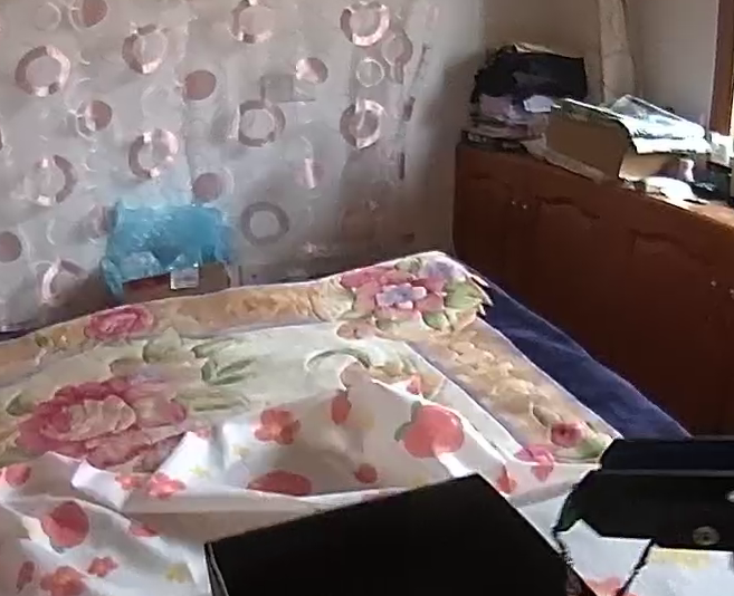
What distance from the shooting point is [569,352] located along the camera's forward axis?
1.208 metres

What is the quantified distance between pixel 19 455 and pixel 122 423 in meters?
0.165

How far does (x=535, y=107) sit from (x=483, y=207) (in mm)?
376

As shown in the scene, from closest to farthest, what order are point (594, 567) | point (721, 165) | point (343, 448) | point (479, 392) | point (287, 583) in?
point (287, 583) → point (594, 567) → point (343, 448) → point (479, 392) → point (721, 165)

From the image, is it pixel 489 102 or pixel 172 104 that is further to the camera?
pixel 489 102

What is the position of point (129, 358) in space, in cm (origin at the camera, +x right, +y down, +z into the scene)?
(-41.9, 9.3, 116.6)

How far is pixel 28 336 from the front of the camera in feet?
4.069

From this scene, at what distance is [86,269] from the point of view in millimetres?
1927

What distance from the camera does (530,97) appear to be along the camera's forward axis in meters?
2.072

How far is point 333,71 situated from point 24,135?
906mm

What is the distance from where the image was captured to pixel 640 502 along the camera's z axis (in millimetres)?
149

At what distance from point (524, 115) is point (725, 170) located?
0.648 meters

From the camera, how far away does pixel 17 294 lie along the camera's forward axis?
184.2cm

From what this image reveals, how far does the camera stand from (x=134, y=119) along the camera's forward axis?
187.1 cm

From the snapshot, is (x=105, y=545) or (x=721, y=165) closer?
(x=105, y=545)

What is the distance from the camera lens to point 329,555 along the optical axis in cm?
26.7

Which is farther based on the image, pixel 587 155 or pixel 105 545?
pixel 587 155

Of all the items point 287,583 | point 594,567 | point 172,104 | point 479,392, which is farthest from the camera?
point 172,104

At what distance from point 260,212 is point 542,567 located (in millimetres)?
1917

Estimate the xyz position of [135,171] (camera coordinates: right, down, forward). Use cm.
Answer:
(-66.1, -39.9, 192.2)

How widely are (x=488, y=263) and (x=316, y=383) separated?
49.88 inches

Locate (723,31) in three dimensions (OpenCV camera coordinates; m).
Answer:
(1.000, -0.850, 1.720)

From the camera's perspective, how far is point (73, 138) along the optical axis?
1.798 metres
